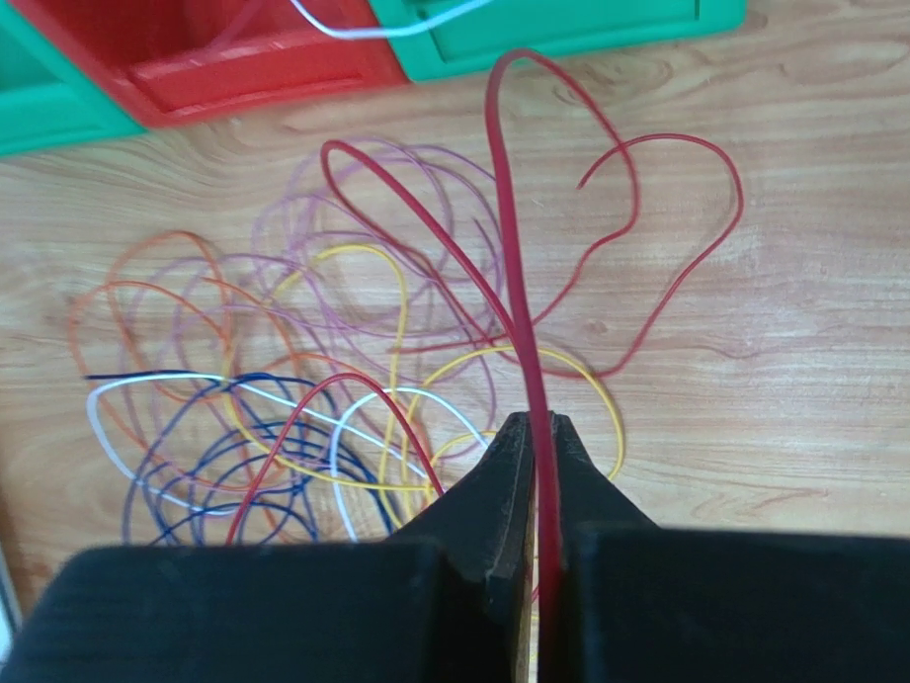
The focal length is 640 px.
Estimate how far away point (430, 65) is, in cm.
22.9
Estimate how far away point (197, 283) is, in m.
0.312
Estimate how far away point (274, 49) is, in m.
0.230
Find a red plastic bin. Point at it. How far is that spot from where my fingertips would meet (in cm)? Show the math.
Where the fingertips would meet: pixel (532, 427), depth ≈ 14.9 cm
Red plastic bin: pixel (194, 60), depth ≈ 23.7 cm
Forward = object depth − fingertip depth = 23.7 − 14.9 = 8.8 cm
Right of the fingertips ≈ -12.7 cm
Down from the fingertips ≈ -12.7 cm
Total distance = √(forward² + right² + down²) = √(8.8² + (-12.7)² + (-12.7)²) = 20.0 cm
